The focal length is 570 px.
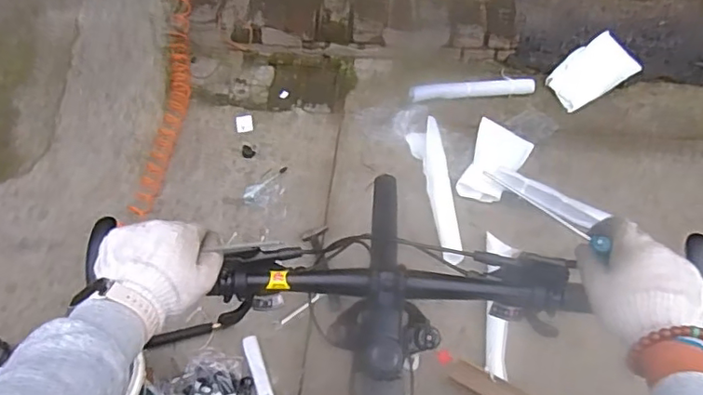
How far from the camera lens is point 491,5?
2.170 meters

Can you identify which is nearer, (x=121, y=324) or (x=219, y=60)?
(x=121, y=324)

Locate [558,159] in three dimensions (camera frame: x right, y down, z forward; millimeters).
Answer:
(707, -131, 1982)

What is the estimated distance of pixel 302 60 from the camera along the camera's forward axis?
2186mm

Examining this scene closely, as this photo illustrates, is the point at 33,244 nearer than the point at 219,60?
Yes

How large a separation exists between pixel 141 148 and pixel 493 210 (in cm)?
120.1

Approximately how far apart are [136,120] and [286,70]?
58.1 centimetres

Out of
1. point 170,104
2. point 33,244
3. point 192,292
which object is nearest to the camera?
point 192,292

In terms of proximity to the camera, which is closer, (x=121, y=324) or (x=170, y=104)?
(x=121, y=324)

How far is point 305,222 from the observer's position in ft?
6.085

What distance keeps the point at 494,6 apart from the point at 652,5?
57.4 centimetres

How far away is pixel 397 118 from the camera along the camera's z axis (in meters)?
1.970

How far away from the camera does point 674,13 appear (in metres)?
2.123

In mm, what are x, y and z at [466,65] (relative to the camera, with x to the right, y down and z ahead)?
(431, -499, 2172)

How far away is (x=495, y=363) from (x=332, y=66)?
1.219 metres

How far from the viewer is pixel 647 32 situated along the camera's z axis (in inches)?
82.86

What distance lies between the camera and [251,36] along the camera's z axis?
2.150m

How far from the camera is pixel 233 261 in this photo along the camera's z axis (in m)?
0.647

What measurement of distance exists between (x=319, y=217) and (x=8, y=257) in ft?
3.227

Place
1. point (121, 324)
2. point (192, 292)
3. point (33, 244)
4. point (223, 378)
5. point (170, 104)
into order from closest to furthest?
1. point (121, 324)
2. point (192, 292)
3. point (223, 378)
4. point (33, 244)
5. point (170, 104)

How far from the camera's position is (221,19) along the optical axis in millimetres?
2194

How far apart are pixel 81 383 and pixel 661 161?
1.961m

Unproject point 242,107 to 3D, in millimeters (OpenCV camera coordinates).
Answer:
(-398, -330, 2083)
